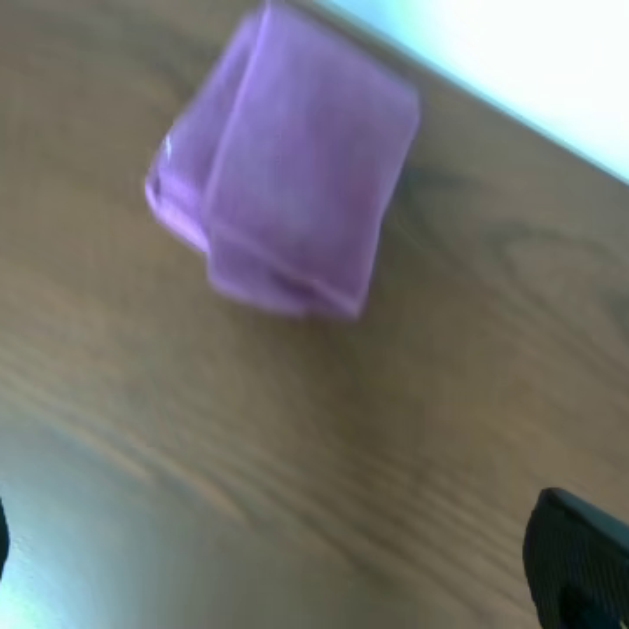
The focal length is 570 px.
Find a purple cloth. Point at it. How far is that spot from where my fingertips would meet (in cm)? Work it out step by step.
Where the fingertips would meet: pixel (256, 516), depth ≈ 9.5 cm
Purple cloth: pixel (275, 173), depth ≈ 31.0 cm
Ahead = object depth - fingertip depth = 31.0 - 9.5 = 21.5 cm
Right of the fingertips ≈ 0.8 cm
Down from the fingertips ≈ -11.1 cm
Straight-line distance = √(ahead² + right² + down²) = √(21.5² + 0.8² + (-11.1)²) = 24.2 cm
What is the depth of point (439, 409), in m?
0.39
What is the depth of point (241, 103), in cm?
30.7
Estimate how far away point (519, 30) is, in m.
0.40
